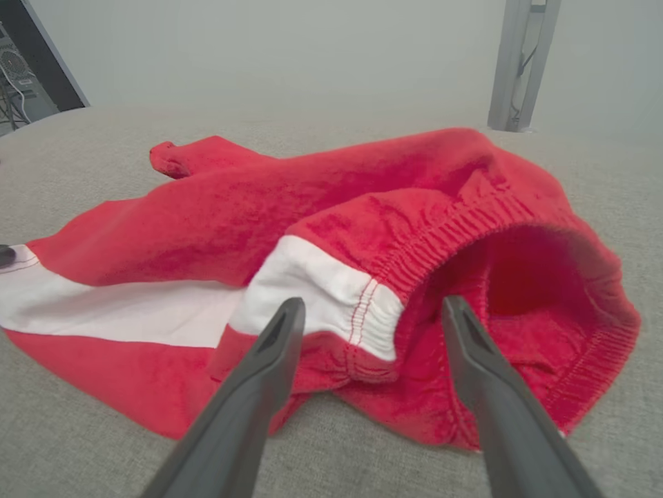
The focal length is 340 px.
How far back from the lens is point x=485, y=192 in centimetres? Round it.
Roughly 11 cm.
what's the real distance point x=485, y=192 to point x=41, y=208
In centimetres, please. Round it.
Roughly 34 cm.
From where the camera stands, is point x=152, y=144 or point x=479, y=341 closer?
Point x=479, y=341.
Camera distance of point x=41, y=208 in centimetres? Round it.
Roughly 30 cm.
